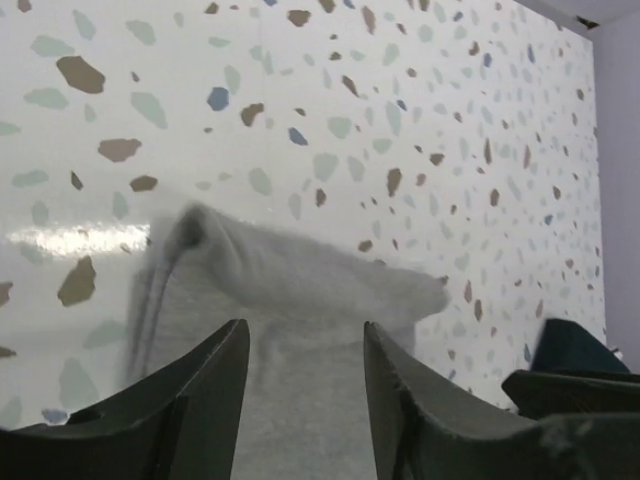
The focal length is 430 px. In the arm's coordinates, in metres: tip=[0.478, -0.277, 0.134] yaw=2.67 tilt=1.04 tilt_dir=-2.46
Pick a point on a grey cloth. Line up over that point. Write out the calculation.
Grey cloth: at (305, 294)
Where the gripper would land: (194, 313)
Offset right in the image ≈ 0.075 m
Offset up in the image ≈ 0.010 m
Image right, in the arm's axes = (cos(yaw), sin(yaw)) = (cos(2.67), sin(2.67)) = (-0.891, 0.454)
Image up, in the arm's axes = (-sin(yaw), cos(yaw)) = (-0.454, -0.891)
Move = offset right * image right + offset up * image up = 0.075 * (-0.891, 0.454) + 0.010 * (-0.454, -0.891) = (-0.071, 0.025) m
Goal = tip + move = (0.478, -0.277) + (-0.071, 0.025) = (0.407, -0.252) m
Distance to move = sqrt((-0.071)^2 + 0.025^2) = 0.075 m
Lined up to begin with (within 0.02 m)? 0.075 >= 0.02, so no
